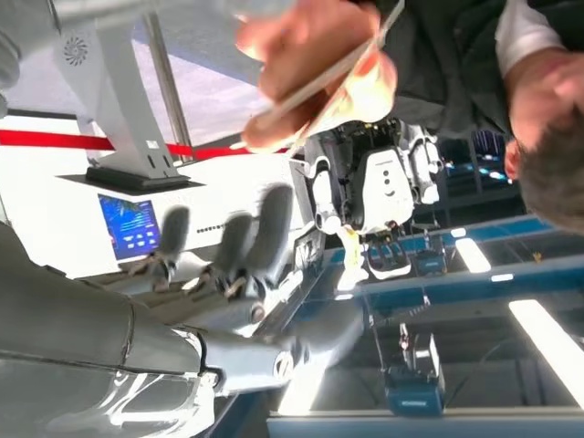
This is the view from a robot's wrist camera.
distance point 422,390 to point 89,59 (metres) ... 2.0
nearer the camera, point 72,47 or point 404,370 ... point 72,47
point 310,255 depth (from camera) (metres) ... 5.5
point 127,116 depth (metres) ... 1.2
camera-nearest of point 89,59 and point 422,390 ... point 89,59
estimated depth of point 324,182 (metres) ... 1.9
